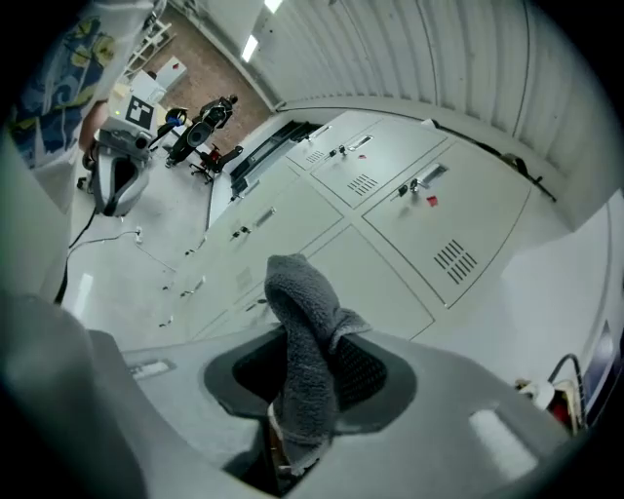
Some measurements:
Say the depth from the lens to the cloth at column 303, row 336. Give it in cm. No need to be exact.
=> 8 centimeters.
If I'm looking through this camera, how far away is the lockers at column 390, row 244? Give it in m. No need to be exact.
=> 0.29 meters.
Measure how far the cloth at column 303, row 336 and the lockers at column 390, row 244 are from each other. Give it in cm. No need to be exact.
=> 27 centimeters.
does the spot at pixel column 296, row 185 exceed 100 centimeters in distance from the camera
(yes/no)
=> No.
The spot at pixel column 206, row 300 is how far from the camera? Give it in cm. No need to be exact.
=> 51 centimeters.
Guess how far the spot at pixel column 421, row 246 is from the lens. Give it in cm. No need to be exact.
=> 25 centimeters.
